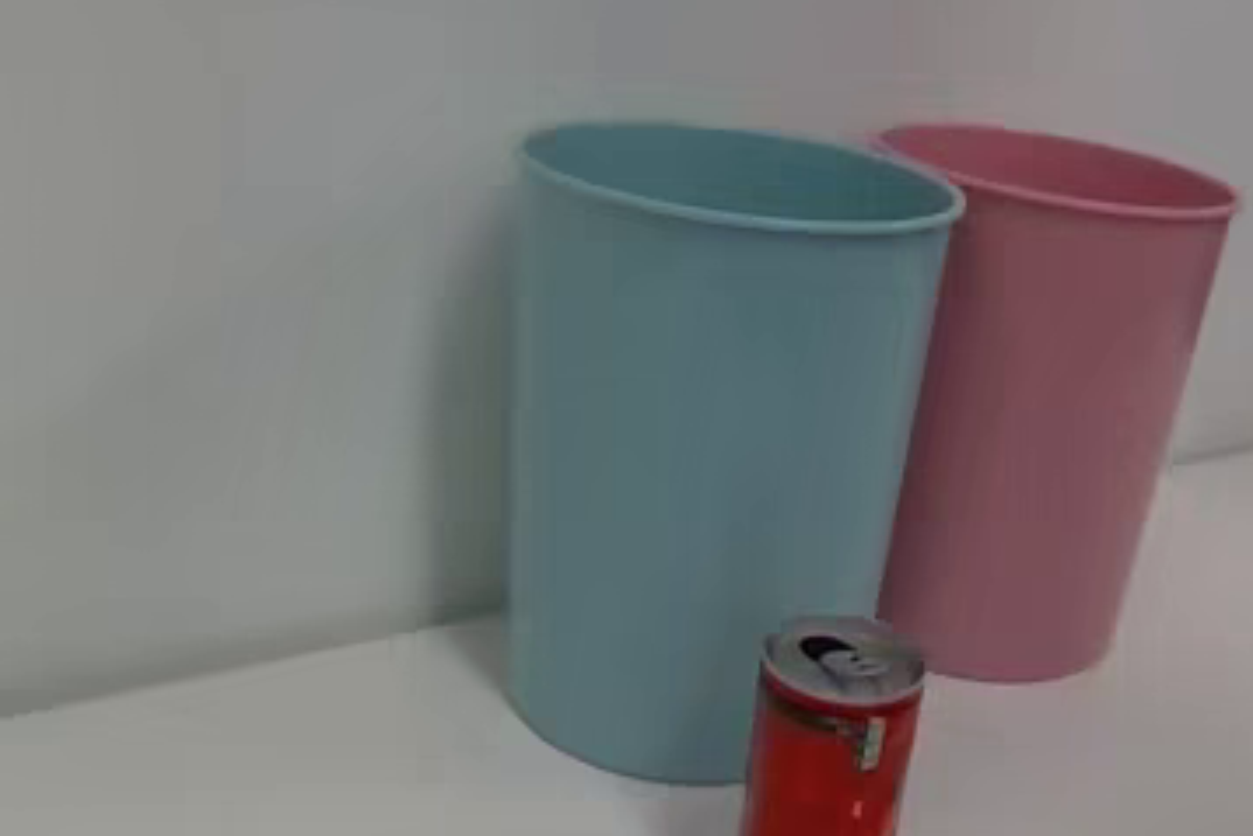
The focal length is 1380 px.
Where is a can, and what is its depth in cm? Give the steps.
Pixel: (827, 778)
Edge pixels: (747, 774), (900, 796)
Span in the image = √((900 - 747)² + (796 - 774)²) = 155 px
Physical span ≈ 4.7 cm
Distance from the camera = focal length × physical span / span in the image = 1380 × 4.7 / 155 = 41.8 cm
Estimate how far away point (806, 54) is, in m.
0.602
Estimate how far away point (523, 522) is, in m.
0.499
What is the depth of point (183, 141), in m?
0.466
